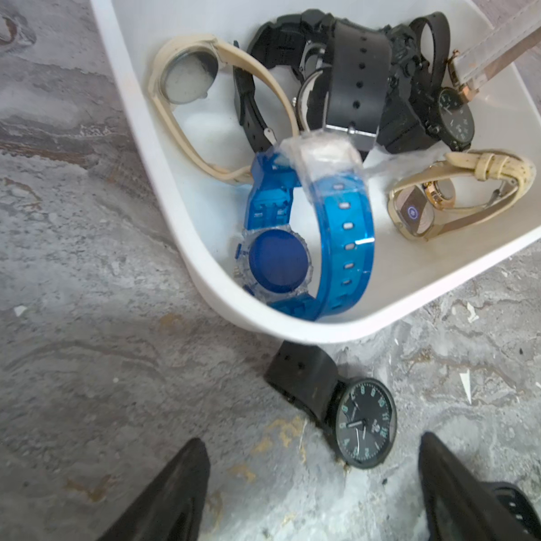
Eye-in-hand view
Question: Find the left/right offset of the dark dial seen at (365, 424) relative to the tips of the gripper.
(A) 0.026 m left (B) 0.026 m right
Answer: B

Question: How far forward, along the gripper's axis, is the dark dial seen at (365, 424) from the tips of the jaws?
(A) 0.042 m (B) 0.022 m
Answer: A

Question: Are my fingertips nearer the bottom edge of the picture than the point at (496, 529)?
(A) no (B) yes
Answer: A

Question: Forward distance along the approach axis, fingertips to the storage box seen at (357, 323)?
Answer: 0.018 m.

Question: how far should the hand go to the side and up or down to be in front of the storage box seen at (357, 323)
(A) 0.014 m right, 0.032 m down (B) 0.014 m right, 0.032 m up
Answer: B

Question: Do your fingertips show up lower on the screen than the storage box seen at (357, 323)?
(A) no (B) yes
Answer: B

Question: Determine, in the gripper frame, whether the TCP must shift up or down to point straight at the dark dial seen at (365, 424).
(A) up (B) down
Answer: B

